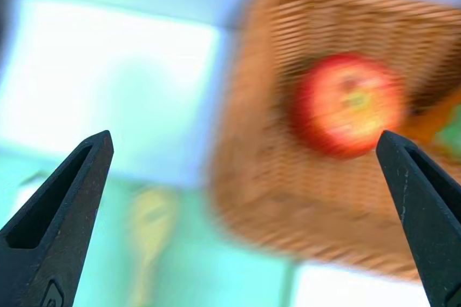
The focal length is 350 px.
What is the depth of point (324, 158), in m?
0.32
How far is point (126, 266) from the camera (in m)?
0.30
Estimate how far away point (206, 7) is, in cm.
33.7
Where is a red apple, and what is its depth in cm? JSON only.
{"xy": [348, 102], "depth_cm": 25.3}
